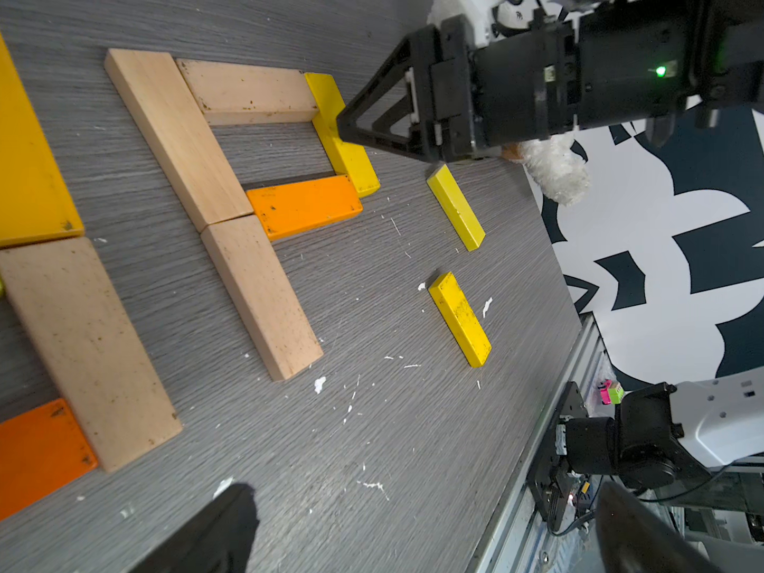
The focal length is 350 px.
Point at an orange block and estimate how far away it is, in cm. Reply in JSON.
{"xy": [21, 454], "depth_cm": 12.4}
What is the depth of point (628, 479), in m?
0.38
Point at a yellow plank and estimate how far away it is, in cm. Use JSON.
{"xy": [461, 320], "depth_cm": 34.6}
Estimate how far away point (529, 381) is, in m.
0.45
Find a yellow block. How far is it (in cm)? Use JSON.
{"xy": [349, 159], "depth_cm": 28.2}
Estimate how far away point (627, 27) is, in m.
0.18
